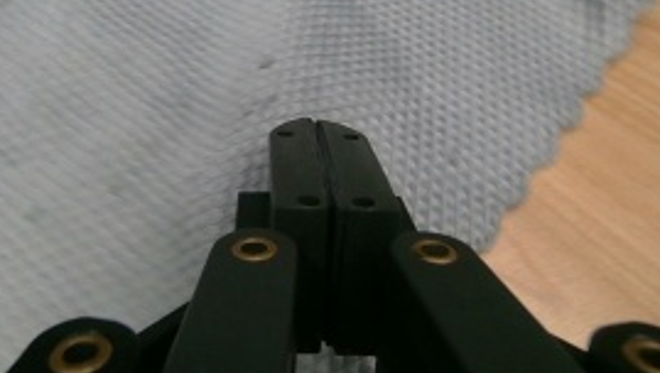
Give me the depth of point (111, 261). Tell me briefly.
Measured from the camera, point (111, 261) is 3.6 in away.
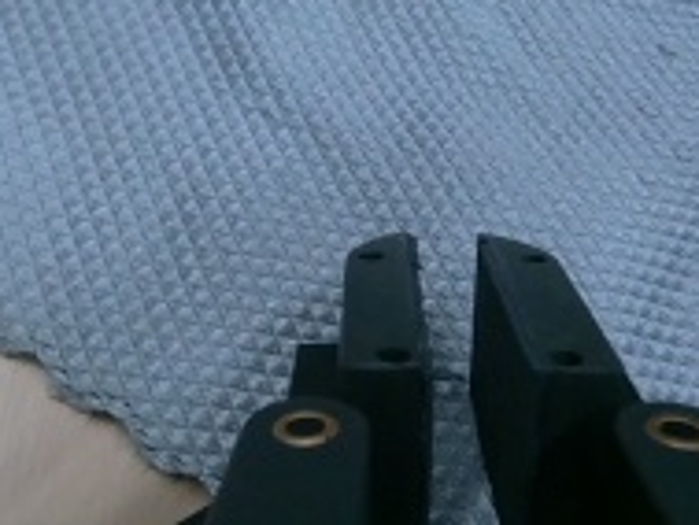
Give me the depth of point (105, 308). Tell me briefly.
Measured from the camera, point (105, 308) is 3.9 in away.
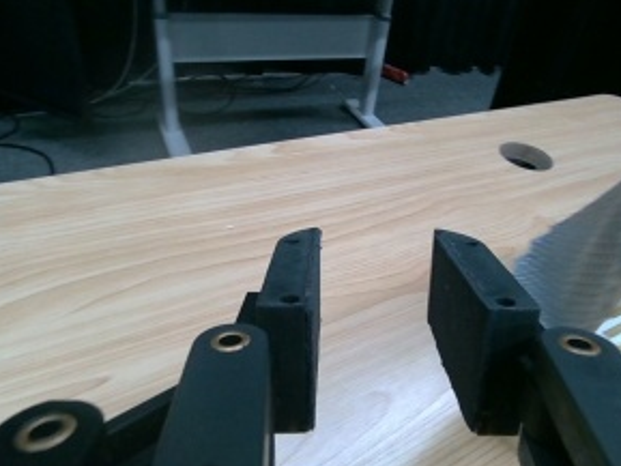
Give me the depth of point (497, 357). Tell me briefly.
Measured from the camera, point (497, 357) is 2.9 in away.
